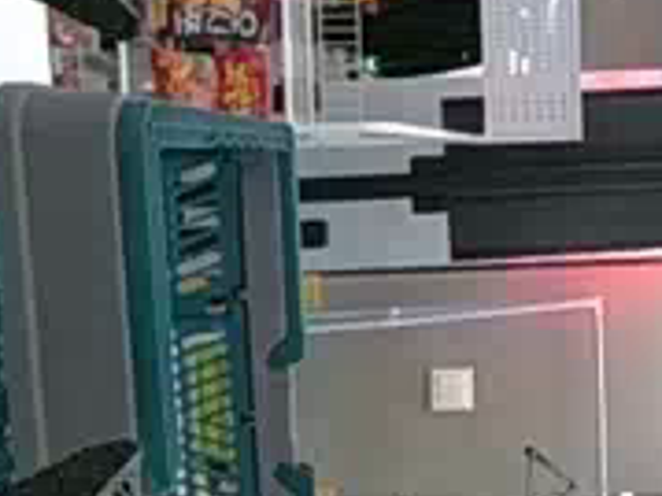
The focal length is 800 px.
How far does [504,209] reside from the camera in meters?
1.589

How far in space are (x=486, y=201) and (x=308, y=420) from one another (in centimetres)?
109.7

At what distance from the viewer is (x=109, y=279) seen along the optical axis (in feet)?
1.023

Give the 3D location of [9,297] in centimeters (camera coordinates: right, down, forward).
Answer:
(-11.5, 1.8, 31.3)

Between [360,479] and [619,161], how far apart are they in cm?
133.0

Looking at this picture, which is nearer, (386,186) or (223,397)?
(223,397)

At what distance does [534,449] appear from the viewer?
2110 mm

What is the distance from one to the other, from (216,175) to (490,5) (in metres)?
1.097

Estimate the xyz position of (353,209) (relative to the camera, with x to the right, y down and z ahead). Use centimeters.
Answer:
(7.3, -11.4, 235.5)

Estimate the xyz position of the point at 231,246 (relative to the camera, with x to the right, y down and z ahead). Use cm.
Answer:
(-7.0, -0.2, 60.6)

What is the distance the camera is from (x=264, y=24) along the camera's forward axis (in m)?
1.586

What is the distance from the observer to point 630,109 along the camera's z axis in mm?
1579

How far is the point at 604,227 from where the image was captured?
159.5cm

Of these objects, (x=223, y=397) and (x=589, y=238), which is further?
(x=589, y=238)

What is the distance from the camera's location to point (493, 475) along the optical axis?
234.1cm

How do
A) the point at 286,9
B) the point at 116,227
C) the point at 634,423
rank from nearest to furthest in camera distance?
the point at 116,227, the point at 286,9, the point at 634,423

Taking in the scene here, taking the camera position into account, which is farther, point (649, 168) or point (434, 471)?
point (434, 471)

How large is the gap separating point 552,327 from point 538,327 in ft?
0.143

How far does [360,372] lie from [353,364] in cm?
3.1

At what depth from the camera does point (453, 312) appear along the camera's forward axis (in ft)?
7.531

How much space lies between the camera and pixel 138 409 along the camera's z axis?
325 millimetres

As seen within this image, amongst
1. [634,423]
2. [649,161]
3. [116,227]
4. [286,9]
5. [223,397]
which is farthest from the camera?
[634,423]

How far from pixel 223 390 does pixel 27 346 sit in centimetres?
32.5
